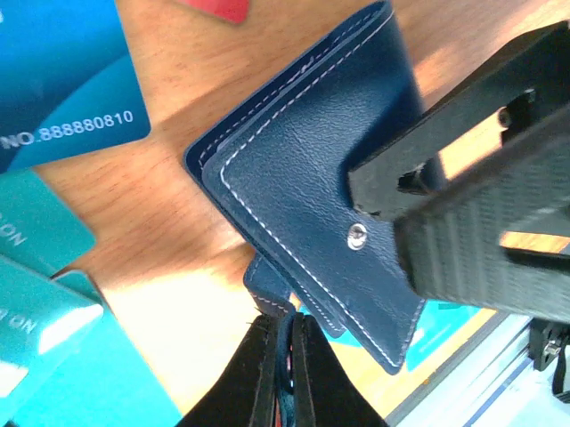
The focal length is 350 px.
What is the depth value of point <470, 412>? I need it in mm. 282 millimetres
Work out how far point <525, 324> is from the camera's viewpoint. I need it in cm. 27.9 centimetres
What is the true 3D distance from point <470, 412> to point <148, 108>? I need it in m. 0.331 metres
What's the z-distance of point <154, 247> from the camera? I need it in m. 0.101 metres
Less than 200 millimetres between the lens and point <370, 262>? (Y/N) Y
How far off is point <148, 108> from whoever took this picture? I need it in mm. 87 millimetres
